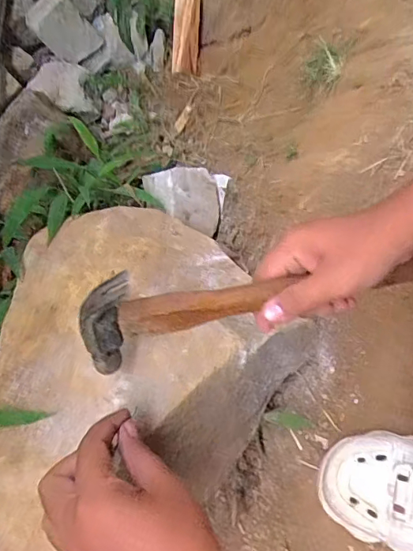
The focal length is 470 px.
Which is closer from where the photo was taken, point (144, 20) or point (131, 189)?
point (131, 189)

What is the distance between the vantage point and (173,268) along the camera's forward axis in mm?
499

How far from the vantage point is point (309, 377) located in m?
0.55

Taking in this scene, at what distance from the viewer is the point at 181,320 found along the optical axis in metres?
0.37

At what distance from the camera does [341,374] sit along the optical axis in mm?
548

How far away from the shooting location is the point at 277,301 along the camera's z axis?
0.36 meters

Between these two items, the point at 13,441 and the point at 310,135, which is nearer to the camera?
the point at 13,441

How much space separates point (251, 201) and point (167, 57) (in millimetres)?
352

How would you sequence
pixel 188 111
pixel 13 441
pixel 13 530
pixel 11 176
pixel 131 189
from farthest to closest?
pixel 188 111
pixel 11 176
pixel 131 189
pixel 13 441
pixel 13 530

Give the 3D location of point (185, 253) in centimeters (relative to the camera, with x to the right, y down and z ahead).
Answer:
(-2.3, -2.4, 51.8)

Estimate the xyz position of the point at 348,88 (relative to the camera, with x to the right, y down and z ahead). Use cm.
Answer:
(20.1, -26.6, 65.6)

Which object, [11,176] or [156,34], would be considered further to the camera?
[156,34]

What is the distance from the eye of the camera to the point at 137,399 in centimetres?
40.6

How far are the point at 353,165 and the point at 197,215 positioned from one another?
20.5 cm

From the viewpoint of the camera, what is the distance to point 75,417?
1.376 feet

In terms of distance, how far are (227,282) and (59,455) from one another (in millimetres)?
230

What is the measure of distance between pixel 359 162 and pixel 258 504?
41.6 centimetres

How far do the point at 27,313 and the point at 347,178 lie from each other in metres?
0.41

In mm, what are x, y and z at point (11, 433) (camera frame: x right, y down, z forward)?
(-184, 149, 449)

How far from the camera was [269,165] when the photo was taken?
0.66m

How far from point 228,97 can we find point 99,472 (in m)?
0.64

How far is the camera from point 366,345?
550mm

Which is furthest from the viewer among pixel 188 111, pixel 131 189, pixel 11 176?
pixel 188 111
